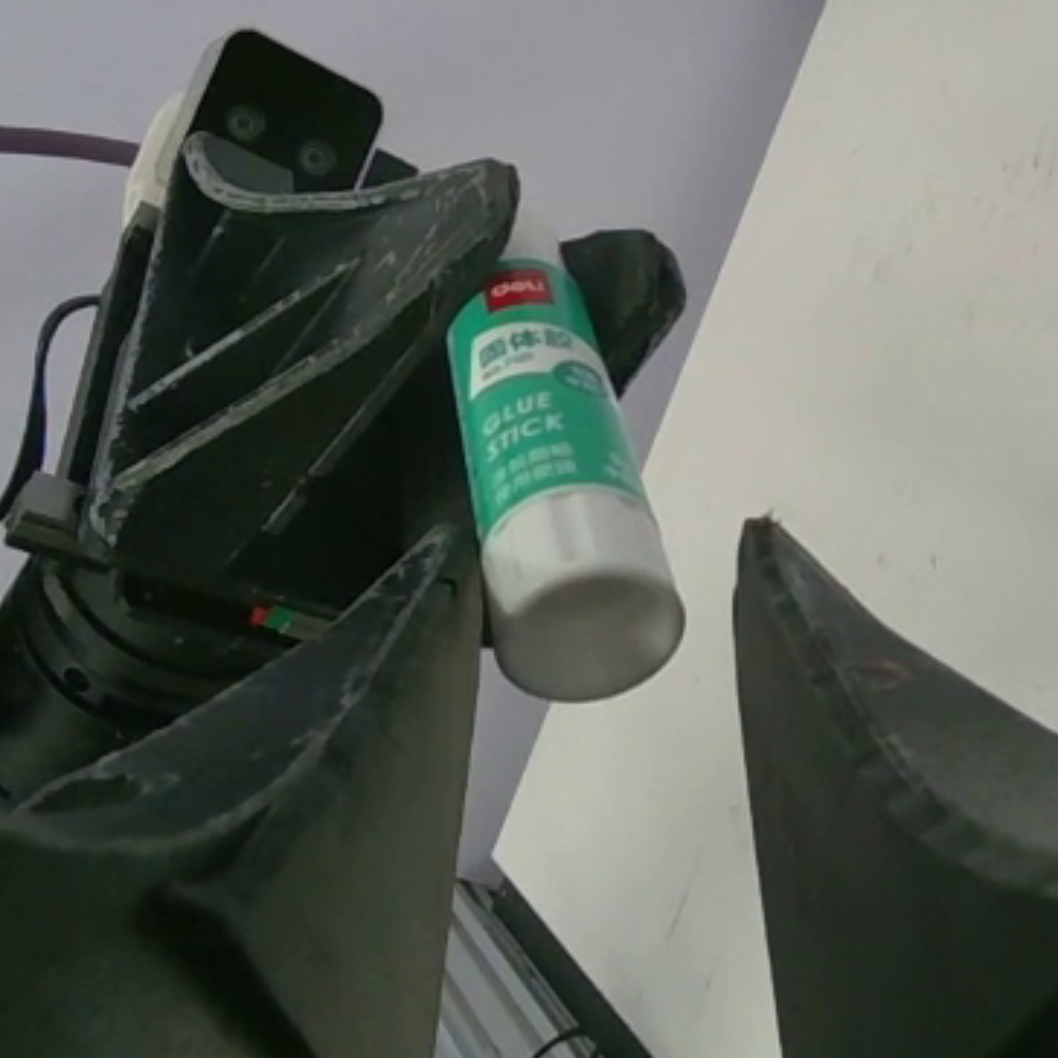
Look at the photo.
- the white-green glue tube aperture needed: 0.018m
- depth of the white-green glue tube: 0.130m
